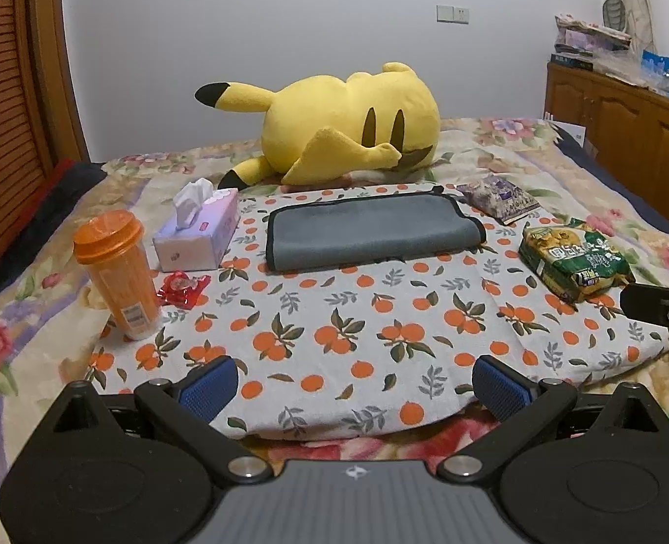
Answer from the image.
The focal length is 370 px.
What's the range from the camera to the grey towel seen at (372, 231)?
~51.6 centimetres

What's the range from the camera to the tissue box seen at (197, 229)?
~47.1 centimetres

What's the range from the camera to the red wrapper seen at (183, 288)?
~43.8 centimetres

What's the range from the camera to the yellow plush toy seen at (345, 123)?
~70.2 centimetres

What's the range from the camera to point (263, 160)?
~79.6 centimetres

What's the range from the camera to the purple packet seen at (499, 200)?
~56.6 centimetres

